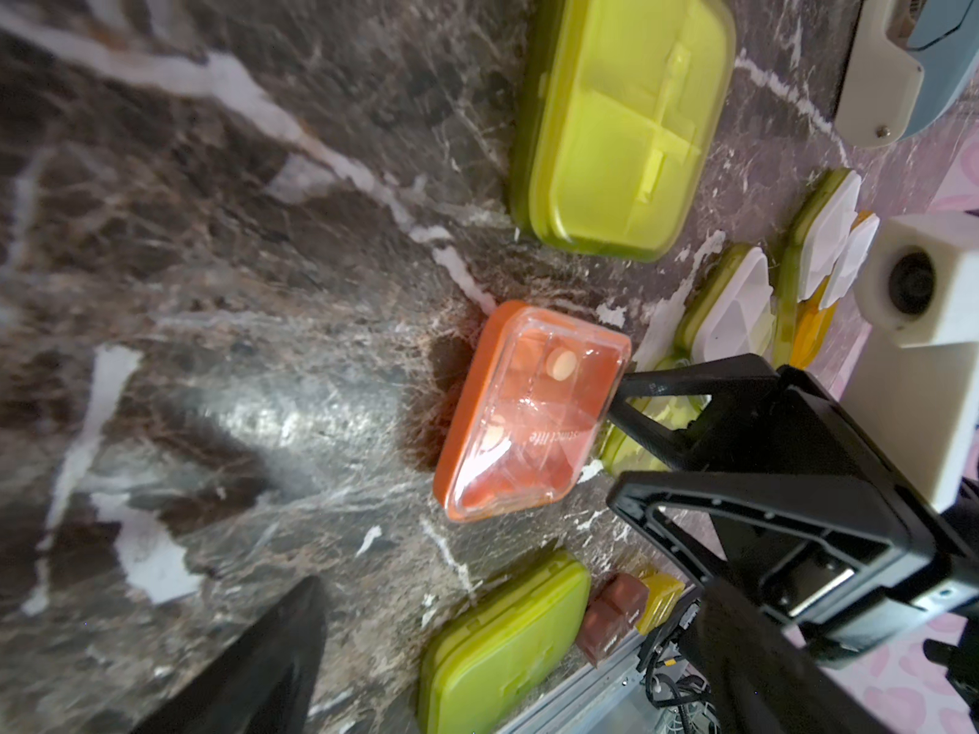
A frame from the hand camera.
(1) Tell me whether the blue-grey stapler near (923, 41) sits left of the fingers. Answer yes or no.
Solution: no
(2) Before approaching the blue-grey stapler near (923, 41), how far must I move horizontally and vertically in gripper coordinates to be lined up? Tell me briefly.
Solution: Shift 20.7 centimeters to the right and 13.1 centimeters up.
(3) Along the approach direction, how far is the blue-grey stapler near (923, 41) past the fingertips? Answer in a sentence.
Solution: The along-axis distance from the fingertips to the blue-grey stapler near (923, 41) works out to 19.0 centimeters.
